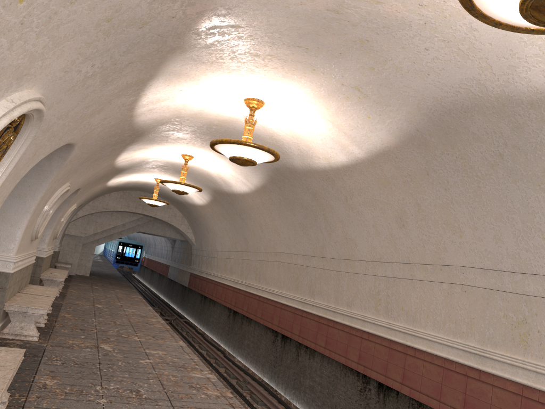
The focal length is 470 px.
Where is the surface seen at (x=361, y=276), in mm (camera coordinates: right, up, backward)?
(1561, -1270, -8315)

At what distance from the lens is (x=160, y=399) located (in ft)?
18.1

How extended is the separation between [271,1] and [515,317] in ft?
14.0

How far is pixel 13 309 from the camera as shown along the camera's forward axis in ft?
23.5

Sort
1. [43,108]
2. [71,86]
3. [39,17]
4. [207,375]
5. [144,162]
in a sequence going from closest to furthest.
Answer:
[39,17], [43,108], [71,86], [207,375], [144,162]

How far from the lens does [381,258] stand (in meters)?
7.68

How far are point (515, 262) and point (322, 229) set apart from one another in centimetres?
444

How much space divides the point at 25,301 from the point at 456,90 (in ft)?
23.3

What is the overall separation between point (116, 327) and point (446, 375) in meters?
6.50

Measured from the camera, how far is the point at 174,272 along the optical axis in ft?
82.6

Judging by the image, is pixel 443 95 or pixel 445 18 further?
pixel 443 95

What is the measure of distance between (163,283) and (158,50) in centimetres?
2527

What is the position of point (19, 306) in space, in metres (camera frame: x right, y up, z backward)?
(-3.85, -1.55, -7.19)

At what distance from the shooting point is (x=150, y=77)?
16.8 feet

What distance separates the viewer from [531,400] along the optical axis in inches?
196

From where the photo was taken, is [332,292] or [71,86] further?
[332,292]

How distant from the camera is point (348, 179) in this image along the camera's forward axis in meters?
7.61

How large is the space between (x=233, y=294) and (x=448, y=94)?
37.5ft

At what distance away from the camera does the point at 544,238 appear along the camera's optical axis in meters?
4.87

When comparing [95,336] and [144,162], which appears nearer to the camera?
[95,336]

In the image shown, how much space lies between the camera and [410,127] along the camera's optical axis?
561 centimetres

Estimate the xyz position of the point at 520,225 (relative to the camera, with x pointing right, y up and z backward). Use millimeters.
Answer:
(2679, -227, -5092)

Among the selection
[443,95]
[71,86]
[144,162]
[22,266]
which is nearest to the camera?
[71,86]
